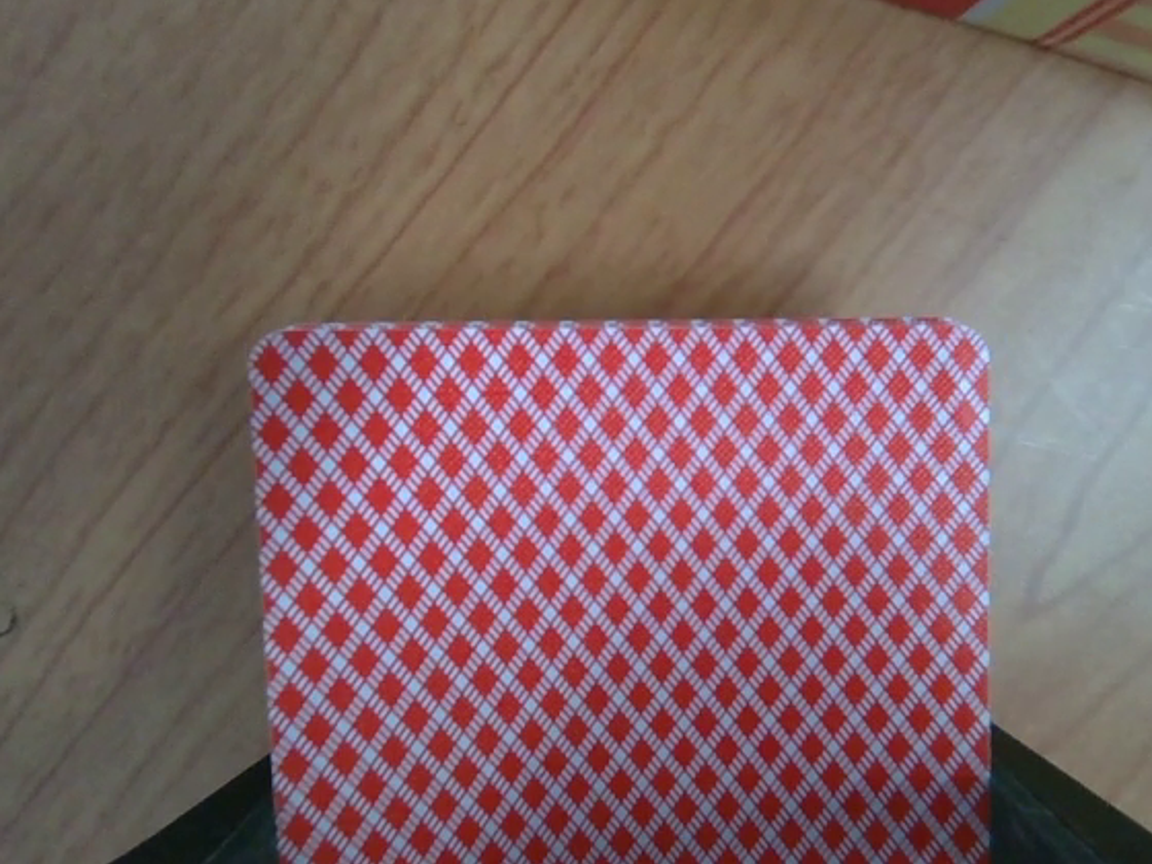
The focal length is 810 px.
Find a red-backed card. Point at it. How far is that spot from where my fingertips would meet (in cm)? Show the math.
Where the fingertips would meet: pixel (656, 754), depth ≈ 9.5 cm
Red-backed card: pixel (628, 593), depth ≈ 6.8 cm
Ahead = object depth - fingertip depth = 6.8 - 9.5 = -2.7 cm
Right of the fingertips ≈ -0.3 cm
Down from the fingertips ≈ -2.4 cm
Total distance = √(ahead² + right² + down²) = √((-2.7)² + (-0.3)² + (-2.4)²) = 3.6 cm
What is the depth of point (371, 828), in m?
0.066
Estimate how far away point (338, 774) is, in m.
0.065
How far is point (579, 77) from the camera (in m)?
0.088
